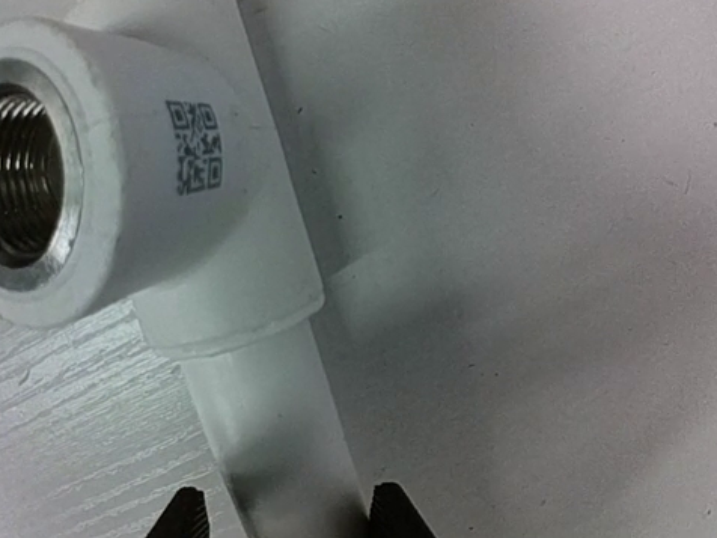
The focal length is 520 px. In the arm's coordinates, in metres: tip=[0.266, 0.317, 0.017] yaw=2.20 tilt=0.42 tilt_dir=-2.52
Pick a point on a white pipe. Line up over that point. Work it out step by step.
White pipe: pixel (261, 395)
Spot straight below the gripper: (300, 504)
Error right in the picture ≈ -0.006 m
Error up in the picture ≈ 0.027 m
Picture right, in the arm's axes = (cos(yaw), sin(yaw)) = (cos(2.20), sin(2.20)) = (-0.589, 0.808)
Picture up, in the arm's axes = (-sin(yaw), cos(yaw)) = (-0.808, -0.589)
Move = error right × picture right + error up × picture up = -0.006 × (-0.589, 0.808) + 0.027 × (-0.808, -0.589) = (-0.018, -0.021) m
Goal = tip + move = (0.266, 0.317) + (-0.018, -0.021) = (0.248, 0.296) m
Distance to move = √((-0.018)² + (-0.021)²) = 0.028 m
Lined up before moving (within 0.02 m)? 0.028 ≥ 0.02, so no
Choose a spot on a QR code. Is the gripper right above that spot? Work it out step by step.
QR code: pixel (195, 119)
Spot straight below the gripper: (300, 504)
Error right in the picture ≈ -0.014 m
Error up in the picture ≈ 0.068 m
Picture right, in the arm's axes = (cos(yaw), sin(yaw)) = (cos(2.20), sin(2.20)) = (-0.589, 0.808)
Picture up, in the arm's axes = (-sin(yaw), cos(yaw)) = (-0.808, -0.589)
Move = error right × picture right + error up × picture up = -0.014 × (-0.589, 0.808) + 0.068 × (-0.808, -0.589) = (-0.047, -0.051) m
Goal = tip + move = (0.266, 0.317) + (-0.047, -0.051) = (0.219, 0.266) m
Distance to move = √((-0.047)² + (-0.051)²) = 0.069 m
Lined up (within 0.02 m)? 0.069 ≥ 0.02, so no
